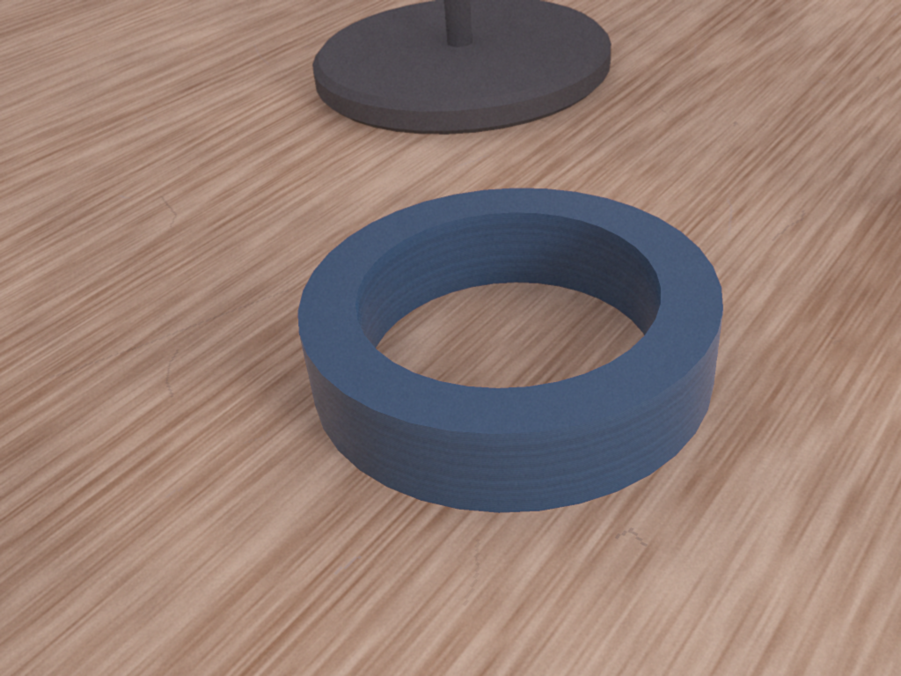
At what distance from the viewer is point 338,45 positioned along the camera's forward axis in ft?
1.342

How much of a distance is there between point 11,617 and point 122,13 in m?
0.416

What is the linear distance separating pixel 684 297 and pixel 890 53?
239 mm

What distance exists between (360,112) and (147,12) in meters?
0.220

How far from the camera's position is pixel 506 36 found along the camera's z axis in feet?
1.317

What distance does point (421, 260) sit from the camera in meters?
0.261

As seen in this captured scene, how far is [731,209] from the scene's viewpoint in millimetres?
299

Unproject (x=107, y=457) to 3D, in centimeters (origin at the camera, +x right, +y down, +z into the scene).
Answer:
(-8.5, 3.0, 22.8)

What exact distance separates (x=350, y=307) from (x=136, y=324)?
0.081 metres

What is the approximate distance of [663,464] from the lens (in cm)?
21.2

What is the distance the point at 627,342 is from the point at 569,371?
0.020m

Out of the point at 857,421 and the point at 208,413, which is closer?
the point at 857,421

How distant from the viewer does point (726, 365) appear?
9.35 inches

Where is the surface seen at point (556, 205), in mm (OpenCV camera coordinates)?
(30, -38, 262)

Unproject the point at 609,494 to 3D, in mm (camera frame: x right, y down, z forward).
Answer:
(36, 35, 206)

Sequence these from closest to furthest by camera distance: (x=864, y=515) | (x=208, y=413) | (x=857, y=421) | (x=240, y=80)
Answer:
(x=864, y=515) → (x=857, y=421) → (x=208, y=413) → (x=240, y=80)

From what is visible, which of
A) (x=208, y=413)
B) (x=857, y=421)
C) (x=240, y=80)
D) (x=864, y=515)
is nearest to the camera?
(x=864, y=515)

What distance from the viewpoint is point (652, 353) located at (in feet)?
0.676

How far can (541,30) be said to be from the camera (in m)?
0.404

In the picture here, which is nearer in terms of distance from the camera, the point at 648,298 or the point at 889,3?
the point at 648,298

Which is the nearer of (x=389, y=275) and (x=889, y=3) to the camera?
(x=389, y=275)

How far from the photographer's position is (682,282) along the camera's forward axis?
22.7 cm
